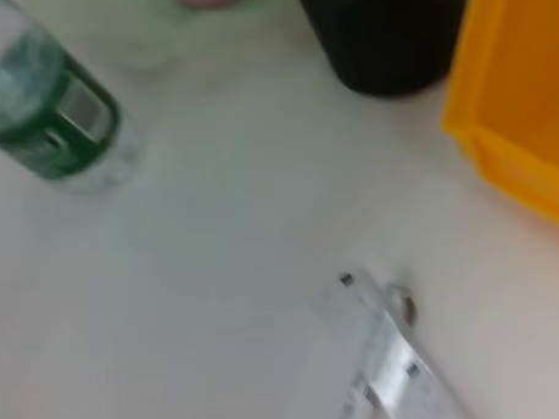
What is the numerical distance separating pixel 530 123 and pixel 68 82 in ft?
0.724

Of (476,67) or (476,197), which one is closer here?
(476,67)

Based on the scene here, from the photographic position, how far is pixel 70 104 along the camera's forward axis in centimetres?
36.7

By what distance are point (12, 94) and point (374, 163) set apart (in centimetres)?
17.3

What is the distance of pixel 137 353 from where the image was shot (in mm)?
369

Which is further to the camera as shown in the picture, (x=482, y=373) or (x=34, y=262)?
(x=34, y=262)

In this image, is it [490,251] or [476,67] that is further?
[490,251]

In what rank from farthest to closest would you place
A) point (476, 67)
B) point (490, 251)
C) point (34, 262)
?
1. point (34, 262)
2. point (490, 251)
3. point (476, 67)

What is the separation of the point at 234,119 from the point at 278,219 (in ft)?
0.237

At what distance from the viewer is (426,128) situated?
36.8 cm

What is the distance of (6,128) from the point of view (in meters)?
0.355

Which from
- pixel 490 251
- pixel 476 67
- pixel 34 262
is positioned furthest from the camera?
pixel 34 262

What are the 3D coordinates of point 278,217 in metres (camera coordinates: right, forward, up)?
(-0.001, 0.374, -0.004)

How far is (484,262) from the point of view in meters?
0.327

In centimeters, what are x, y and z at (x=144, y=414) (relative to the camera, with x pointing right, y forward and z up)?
(-6.3, 35.3, -9.6)

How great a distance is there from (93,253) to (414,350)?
0.605 ft

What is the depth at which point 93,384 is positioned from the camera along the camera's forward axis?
370 millimetres

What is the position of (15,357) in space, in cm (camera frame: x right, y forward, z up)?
(-13.5, 39.3, -7.6)

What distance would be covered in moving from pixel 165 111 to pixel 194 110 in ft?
0.063

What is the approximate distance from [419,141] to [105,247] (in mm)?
176

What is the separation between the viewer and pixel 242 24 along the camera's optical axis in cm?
43.9

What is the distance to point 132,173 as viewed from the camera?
1.383ft

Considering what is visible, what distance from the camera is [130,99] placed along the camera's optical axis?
1.468 ft
